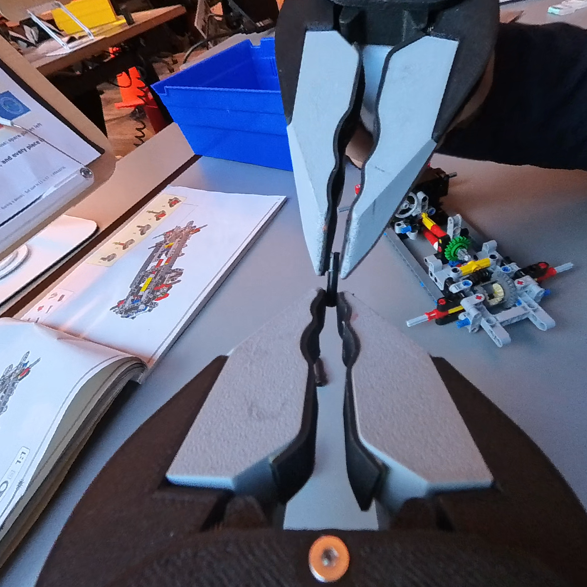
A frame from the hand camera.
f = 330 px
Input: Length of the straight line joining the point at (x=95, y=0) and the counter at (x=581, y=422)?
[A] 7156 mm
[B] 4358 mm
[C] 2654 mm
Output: C
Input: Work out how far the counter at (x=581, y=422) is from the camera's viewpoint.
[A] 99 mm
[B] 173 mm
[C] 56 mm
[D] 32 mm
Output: B
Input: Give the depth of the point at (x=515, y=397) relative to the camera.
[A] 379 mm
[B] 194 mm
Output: B
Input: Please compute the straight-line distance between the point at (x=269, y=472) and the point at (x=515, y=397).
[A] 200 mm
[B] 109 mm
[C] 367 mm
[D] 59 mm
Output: A
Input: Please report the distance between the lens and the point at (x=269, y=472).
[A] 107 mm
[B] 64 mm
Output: B
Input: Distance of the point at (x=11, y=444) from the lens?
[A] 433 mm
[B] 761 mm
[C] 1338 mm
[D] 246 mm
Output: D
